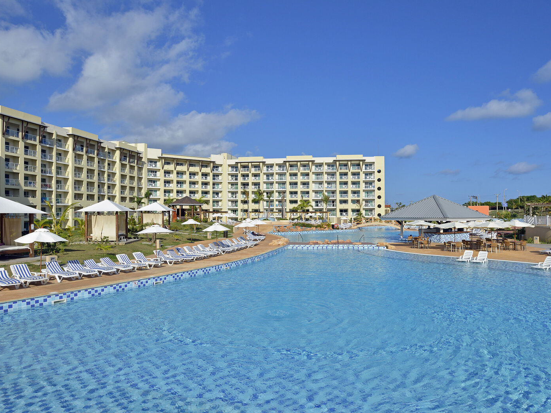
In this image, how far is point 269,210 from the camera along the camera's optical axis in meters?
74.3

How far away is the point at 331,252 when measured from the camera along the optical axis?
75.1 ft

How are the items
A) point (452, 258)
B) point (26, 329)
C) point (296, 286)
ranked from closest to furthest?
point (26, 329)
point (296, 286)
point (452, 258)

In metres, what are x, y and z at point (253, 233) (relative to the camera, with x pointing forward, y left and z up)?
(30.17, 1.62, -2.08)

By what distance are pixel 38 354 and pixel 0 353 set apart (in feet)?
2.35

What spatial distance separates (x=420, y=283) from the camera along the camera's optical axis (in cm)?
1341

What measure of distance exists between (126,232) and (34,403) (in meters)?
19.9

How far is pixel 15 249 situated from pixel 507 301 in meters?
17.7

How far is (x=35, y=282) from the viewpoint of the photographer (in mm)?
12692

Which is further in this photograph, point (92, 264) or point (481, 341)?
point (92, 264)

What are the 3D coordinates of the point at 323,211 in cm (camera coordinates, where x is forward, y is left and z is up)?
(7087, -877, -83)

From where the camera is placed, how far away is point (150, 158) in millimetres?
69876

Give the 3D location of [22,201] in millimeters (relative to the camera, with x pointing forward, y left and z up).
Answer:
(39633, 23787, 426)

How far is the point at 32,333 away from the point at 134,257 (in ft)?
24.0

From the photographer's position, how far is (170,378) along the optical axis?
635cm

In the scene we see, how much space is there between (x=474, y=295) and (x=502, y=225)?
15.6m

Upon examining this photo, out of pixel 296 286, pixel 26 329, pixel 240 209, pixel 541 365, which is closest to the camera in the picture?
pixel 541 365

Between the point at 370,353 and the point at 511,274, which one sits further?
the point at 511,274

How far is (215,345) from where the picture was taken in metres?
7.71

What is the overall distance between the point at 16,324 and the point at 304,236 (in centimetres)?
2821

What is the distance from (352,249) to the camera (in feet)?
78.9

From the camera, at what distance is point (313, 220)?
55.4m

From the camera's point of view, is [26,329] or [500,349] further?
[26,329]
